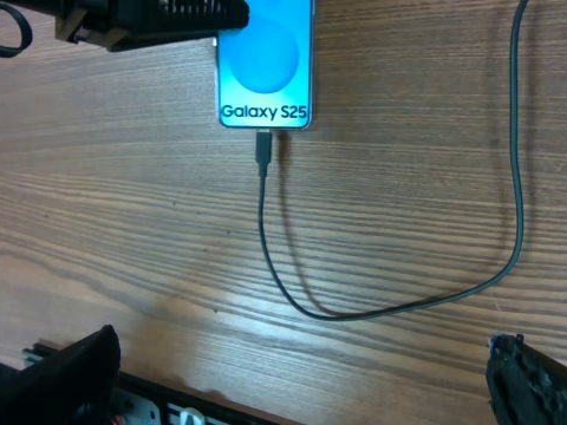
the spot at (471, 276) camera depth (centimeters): 25.9
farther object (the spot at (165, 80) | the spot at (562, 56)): spot at (165, 80)
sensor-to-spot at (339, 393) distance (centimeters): 33.0
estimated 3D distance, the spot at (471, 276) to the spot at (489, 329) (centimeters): 4.1
